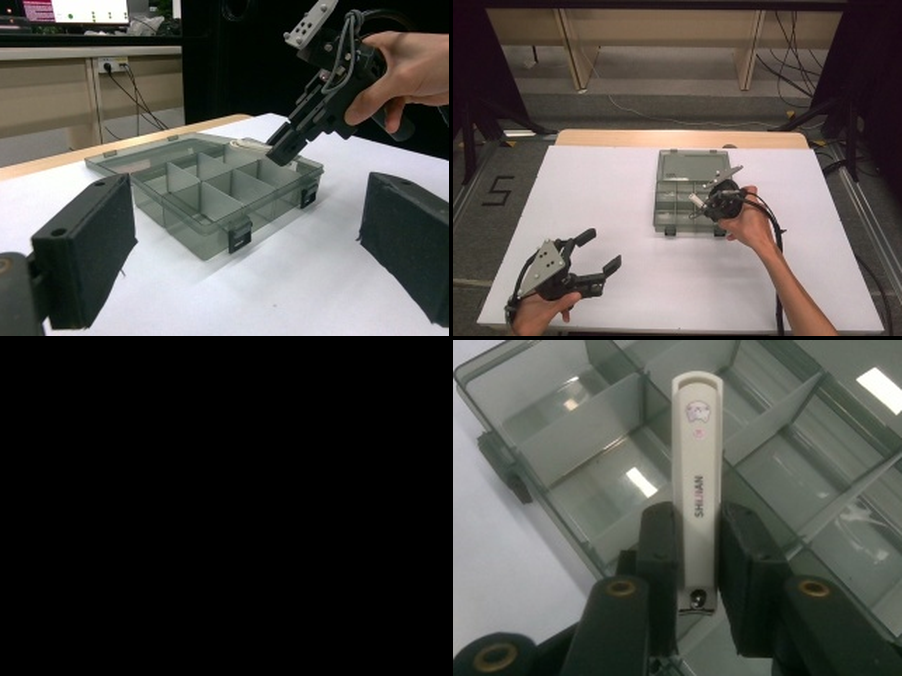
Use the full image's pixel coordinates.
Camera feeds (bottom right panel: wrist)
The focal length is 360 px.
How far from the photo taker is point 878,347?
0.707 feet

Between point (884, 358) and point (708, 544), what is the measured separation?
0.639ft

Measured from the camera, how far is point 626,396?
15.4 centimetres

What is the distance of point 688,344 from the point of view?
0.158m

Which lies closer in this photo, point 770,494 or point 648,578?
point 648,578

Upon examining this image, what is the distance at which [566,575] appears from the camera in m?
0.160

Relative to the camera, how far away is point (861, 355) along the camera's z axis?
0.213 metres

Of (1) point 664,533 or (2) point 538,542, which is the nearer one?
(1) point 664,533

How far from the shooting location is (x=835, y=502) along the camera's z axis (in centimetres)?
17.4

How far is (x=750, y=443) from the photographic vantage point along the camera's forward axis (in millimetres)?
167

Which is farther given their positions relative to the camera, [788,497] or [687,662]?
[788,497]

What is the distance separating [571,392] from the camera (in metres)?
0.189

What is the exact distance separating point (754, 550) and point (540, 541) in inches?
4.75

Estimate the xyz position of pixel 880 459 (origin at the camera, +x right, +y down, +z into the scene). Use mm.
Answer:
(90, -21, 161)

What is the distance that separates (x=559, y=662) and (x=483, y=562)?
11.7 centimetres

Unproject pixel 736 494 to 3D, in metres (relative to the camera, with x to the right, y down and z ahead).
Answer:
(0.023, -0.005, 0.140)

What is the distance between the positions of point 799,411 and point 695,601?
0.127m

